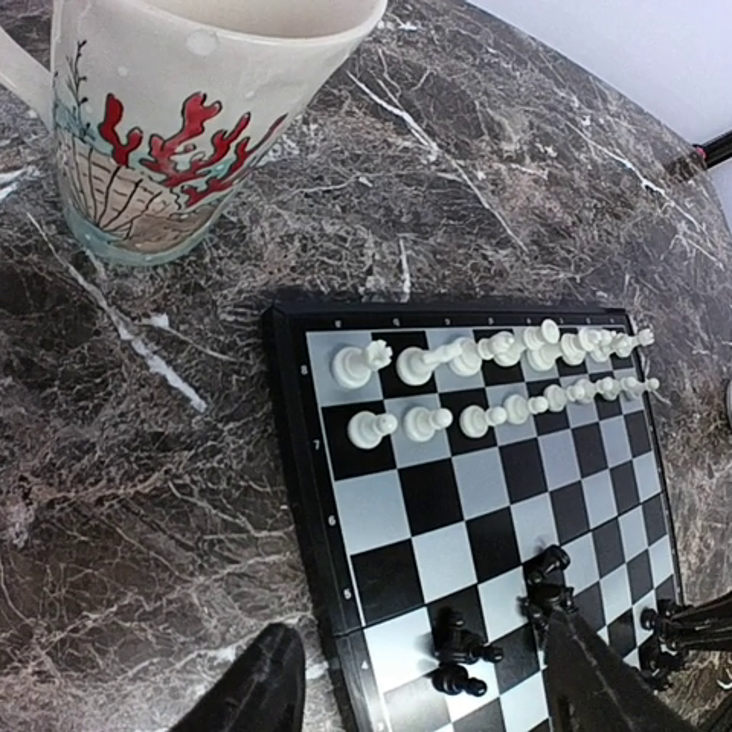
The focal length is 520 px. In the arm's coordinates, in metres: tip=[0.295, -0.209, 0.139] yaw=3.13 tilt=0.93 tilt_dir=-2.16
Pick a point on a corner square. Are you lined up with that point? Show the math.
Corner square: at (388, 583)
Where the gripper would land, going straight down: (236, 586)
Offset right in the picture ≈ 0.062 m
Offset up in the picture ≈ 0.002 m
Picture right, in the arm's axes = (cos(yaw), sin(yaw)) = (cos(3.13), sin(3.13)) = (-1.000, 0.012)
Picture up, in the arm's axes = (-sin(yaw), cos(yaw)) = (-0.012, -1.000)
Move = offset right · picture right + offset up · picture up = 0.062 · (-1.000, 0.012) + 0.002 · (-0.012, -1.000) = (-0.062, -0.001) m
New position = tip + move = (0.295, -0.209) + (-0.062, -0.001) = (0.233, -0.210) m
Length of the move = √((-0.062)² + (-0.001)²) = 0.062 m
Lined up (within 0.02 m)? 0.062 ≥ 0.02, so no
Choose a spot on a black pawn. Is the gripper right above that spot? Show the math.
Black pawn: at (452, 679)
Where the gripper would land, going straight down: (236, 586)
Offset right in the picture ≈ 0.092 m
Offset up in the picture ≈ -0.046 m
Picture right, in the arm's axes = (cos(yaw), sin(yaw)) = (cos(3.13), sin(3.13)) = (-1.000, 0.012)
Picture up, in the arm's axes = (-sin(yaw), cos(yaw)) = (-0.012, -1.000)
Move = offset right · picture right + offset up · picture up = 0.092 · (-1.000, 0.012) + (-0.046) · (-0.012, -1.000) = (-0.091, 0.047) m
New position = tip + move = (0.295, -0.209) + (-0.091, 0.047) = (0.204, -0.162) m
Length of the move = √((-0.091)² + 0.047²) = 0.102 m
Lined up (within 0.02 m)? 0.102 ≥ 0.02, so no
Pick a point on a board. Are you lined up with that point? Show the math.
Board: at (418, 532)
Where the gripper would land, going straight down: (236, 586)
Offset right in the picture ≈ 0.078 m
Offset up in the picture ≈ 0.024 m
Picture right, in the arm's axes = (cos(yaw), sin(yaw)) = (cos(3.13), sin(3.13)) = (-1.000, 0.012)
Picture up, in the arm's axes = (-sin(yaw), cos(yaw)) = (-0.012, -1.000)
Move = offset right · picture right + offset up · picture up = 0.078 · (-1.000, 0.012) + 0.024 · (-0.012, -1.000) = (-0.078, -0.023) m
New position = tip + move = (0.295, -0.209) + (-0.078, -0.023) = (0.217, -0.232) m
Length of the move = √((-0.078)² + (-0.023)²) = 0.081 m
Lined up (within 0.02 m)? 0.081 ≥ 0.02, so no
